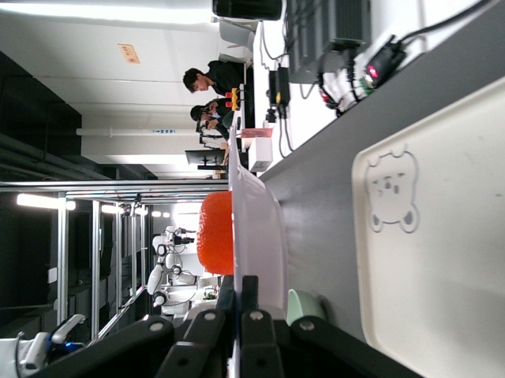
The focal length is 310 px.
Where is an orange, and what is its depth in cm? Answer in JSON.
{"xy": [215, 236], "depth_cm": 20.0}
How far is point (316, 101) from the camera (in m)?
0.680
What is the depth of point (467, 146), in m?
0.260
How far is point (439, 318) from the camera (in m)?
0.295
